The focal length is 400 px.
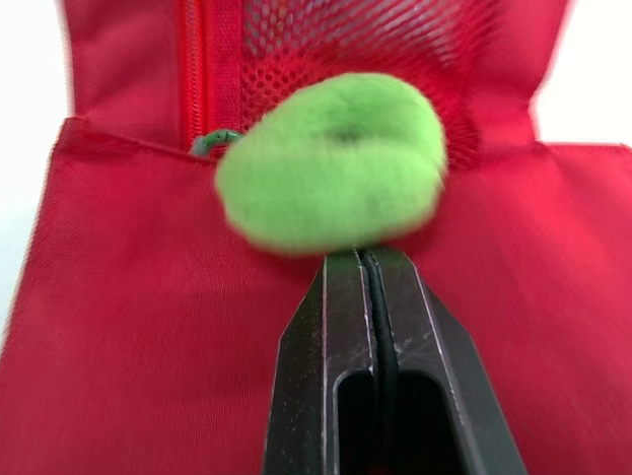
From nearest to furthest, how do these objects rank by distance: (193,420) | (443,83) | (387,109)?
(193,420) → (387,109) → (443,83)

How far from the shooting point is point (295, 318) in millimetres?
67

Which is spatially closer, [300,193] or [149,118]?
[300,193]

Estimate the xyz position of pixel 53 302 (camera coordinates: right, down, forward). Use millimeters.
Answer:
(-56, 14, 83)

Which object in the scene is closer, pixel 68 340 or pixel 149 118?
pixel 68 340

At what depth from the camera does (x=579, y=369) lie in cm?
8.0

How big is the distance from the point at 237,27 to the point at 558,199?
0.351ft

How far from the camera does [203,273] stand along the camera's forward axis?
92 millimetres

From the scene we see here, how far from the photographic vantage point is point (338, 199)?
0.266 ft

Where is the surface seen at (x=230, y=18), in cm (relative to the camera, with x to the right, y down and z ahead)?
(-2.5, -6.4, 11.5)

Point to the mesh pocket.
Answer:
(397, 34)

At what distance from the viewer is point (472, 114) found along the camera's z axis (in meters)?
0.136

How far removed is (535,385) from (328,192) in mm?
56

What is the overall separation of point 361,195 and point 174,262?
4.7 cm

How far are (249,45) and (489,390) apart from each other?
11.1 cm

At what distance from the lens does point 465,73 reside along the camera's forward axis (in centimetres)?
13.4

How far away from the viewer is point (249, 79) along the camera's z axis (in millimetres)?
121

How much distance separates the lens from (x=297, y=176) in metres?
0.084
